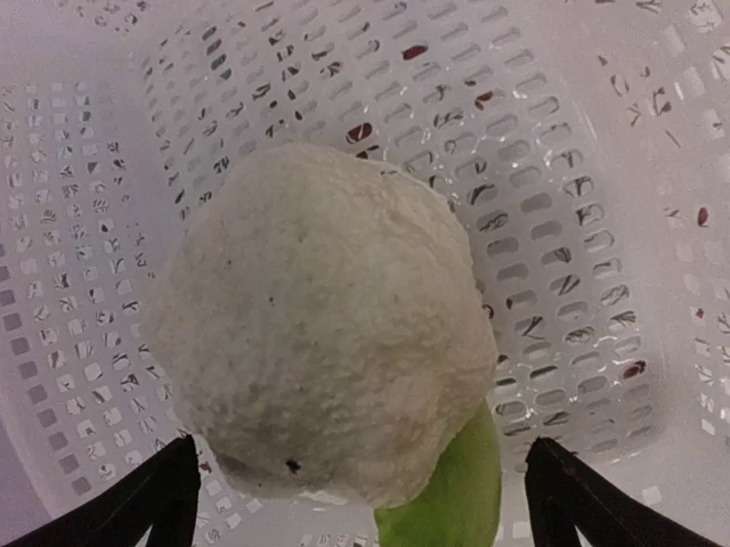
> camera to the surface at (578, 115) distance pls
(Unit: cm)
about 11.1 centimeters
> What's the camera depth reading for the surface at (491, 261)? (Unit: cm)
about 13.0 centimeters
> Depth of the surface at (599, 331) from the viewer? (Unit: cm)
about 11.8 centimeters
> Please report the distance between the lens and the surface at (668, 321). (Unit: cm)
about 10.8 centimeters
> How far into the scene is the surface at (614, 130), counting from the camera? (Unit: cm)
about 10.7 centimeters
> Let me know whether the surface at (412, 437) is farther from the camera than 16 centimeters.
nope
